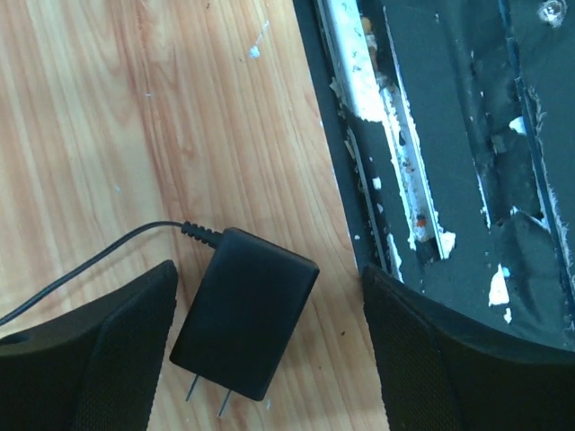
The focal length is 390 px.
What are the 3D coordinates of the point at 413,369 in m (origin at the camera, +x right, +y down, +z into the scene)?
(0.031, 0.038, 0.095)

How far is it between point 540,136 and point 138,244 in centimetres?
15.9

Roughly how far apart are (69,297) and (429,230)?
5.70 inches

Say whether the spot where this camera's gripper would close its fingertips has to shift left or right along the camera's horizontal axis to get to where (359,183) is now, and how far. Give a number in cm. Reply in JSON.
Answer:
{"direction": "right", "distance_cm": 3.5}

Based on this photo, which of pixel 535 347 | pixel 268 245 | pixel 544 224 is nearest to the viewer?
pixel 535 347

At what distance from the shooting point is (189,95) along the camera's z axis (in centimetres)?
15.1

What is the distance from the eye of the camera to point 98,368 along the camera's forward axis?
80 mm

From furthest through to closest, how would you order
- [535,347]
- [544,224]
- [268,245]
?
[544,224], [268,245], [535,347]

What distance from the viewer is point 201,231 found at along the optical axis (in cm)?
14.3

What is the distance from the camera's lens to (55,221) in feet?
0.497

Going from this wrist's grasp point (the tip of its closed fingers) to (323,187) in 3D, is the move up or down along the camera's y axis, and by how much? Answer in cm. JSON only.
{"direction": "up", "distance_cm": 3.1}

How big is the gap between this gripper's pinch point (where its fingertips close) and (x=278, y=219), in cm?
1.9

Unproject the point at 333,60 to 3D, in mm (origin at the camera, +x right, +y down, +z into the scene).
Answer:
(18, -61, 153)

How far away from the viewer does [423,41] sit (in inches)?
5.97

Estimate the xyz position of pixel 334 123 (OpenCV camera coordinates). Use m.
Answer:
(0.018, -0.036, 0.153)

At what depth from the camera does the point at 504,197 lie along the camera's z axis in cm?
15.0

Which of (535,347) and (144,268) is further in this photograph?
(144,268)

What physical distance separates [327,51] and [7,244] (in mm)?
150

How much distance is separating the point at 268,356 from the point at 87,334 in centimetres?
6.4

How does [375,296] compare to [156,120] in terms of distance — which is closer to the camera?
[375,296]

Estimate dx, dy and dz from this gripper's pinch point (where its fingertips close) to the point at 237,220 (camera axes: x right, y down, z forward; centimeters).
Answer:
(-1.3, -1.8, 0.2)

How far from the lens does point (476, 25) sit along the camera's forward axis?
0.150m

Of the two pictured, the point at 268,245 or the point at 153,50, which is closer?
the point at 268,245

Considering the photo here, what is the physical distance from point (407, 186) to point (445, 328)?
78 millimetres

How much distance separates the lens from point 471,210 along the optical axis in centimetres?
15.1

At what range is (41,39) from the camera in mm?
152
